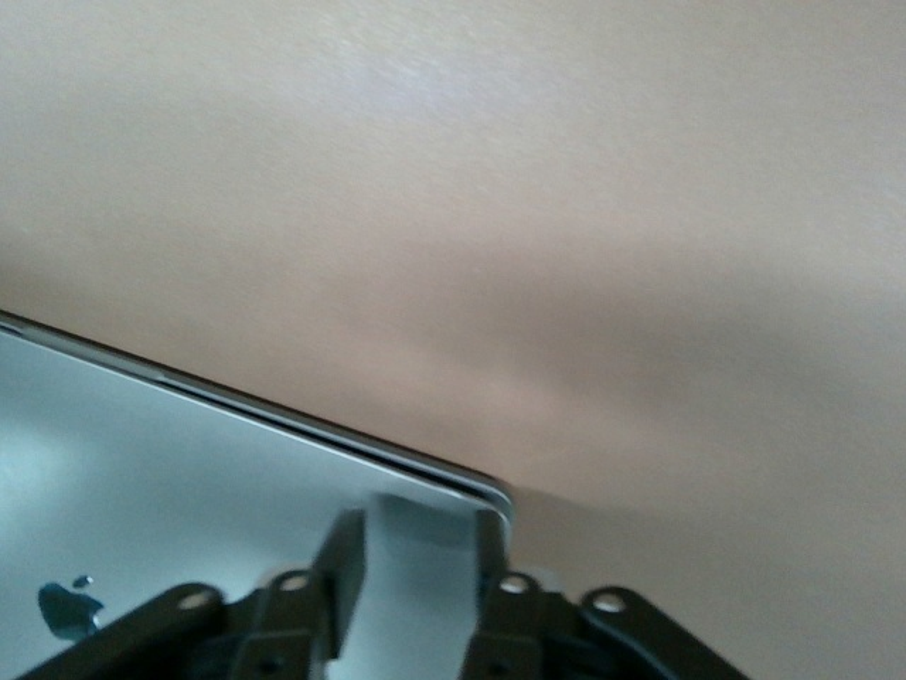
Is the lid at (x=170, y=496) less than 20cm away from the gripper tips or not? Yes
